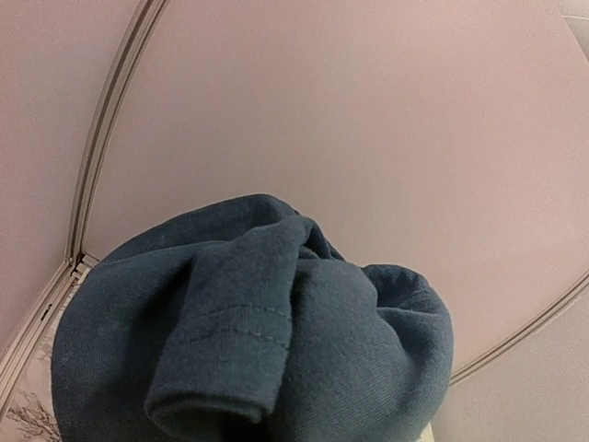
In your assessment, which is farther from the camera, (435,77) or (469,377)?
(469,377)

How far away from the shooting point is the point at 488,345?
829 millimetres

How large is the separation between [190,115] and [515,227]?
2.201ft

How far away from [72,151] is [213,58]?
26.6 centimetres

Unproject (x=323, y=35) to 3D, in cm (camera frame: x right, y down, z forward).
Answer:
(3.2, -26.5, 37.4)

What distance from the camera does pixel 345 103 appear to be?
432mm

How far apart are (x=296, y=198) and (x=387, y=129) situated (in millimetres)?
189

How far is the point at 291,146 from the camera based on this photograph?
0.47 m

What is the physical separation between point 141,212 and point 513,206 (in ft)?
2.43

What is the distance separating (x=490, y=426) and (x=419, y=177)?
33.00 inches

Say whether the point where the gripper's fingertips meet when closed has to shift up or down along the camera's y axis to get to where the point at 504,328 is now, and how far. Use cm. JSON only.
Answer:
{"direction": "down", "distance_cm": 25.7}

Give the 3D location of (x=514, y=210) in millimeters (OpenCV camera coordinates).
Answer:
(444, -35, 538)

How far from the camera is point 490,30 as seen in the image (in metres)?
0.35

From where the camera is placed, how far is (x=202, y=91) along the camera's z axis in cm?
41.7

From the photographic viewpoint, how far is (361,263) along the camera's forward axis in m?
0.61

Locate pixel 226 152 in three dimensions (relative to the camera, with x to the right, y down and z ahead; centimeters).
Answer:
(-11.7, -11.9, 47.5)

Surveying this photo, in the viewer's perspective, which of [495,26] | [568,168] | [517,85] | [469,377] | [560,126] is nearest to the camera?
[495,26]

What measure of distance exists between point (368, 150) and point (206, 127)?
0.26 m

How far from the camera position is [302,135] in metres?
0.46

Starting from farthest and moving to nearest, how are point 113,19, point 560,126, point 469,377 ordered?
1. point 469,377
2. point 560,126
3. point 113,19

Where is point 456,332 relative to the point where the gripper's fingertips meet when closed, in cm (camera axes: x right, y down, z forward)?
(44.2, 24.5, 67.5)

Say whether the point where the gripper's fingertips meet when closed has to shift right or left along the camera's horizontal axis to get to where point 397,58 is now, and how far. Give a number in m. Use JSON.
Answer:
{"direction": "right", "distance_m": 0.139}

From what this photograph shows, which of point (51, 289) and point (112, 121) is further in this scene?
point (51, 289)

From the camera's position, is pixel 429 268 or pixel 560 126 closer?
pixel 560 126

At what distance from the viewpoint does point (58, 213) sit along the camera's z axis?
1.440ft

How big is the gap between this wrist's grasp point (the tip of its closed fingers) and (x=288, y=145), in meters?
0.42

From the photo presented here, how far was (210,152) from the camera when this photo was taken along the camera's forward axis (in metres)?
0.47
